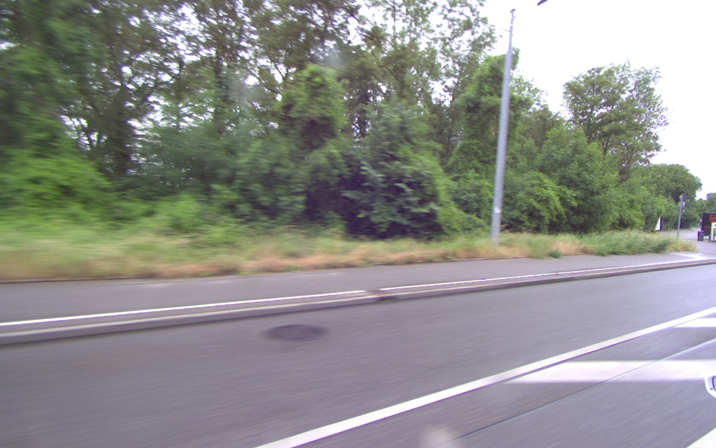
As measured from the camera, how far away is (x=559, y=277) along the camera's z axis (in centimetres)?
1051

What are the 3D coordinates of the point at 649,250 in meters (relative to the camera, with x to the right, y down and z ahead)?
(15.37, 1.34, 19.60)

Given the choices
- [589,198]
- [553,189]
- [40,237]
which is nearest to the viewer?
[40,237]

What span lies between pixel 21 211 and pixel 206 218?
4.92 metres

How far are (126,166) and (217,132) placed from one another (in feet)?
21.3

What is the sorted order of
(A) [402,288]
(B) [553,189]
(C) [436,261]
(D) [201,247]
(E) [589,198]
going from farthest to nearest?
(E) [589,198] → (B) [553,189] → (C) [436,261] → (D) [201,247] → (A) [402,288]

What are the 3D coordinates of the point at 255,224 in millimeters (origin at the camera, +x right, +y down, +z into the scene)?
(-3547, 21, 13029)

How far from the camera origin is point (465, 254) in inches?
509

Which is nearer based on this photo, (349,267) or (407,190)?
(349,267)

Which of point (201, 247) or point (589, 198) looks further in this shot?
point (589, 198)

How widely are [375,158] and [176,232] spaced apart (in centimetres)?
781

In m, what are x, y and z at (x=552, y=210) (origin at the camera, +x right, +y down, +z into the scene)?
(11.27, -0.77, 21.61)

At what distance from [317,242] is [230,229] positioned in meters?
2.81

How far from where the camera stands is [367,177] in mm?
14694

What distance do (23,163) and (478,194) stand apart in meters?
18.7

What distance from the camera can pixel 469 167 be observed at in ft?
71.7

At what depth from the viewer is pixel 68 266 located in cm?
714

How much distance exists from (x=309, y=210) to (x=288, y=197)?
2.29m

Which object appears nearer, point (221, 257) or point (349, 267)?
point (221, 257)

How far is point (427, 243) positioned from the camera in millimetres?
13613

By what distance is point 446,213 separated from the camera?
15907 mm

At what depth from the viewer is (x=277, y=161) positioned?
538 inches

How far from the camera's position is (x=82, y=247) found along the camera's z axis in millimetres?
7856
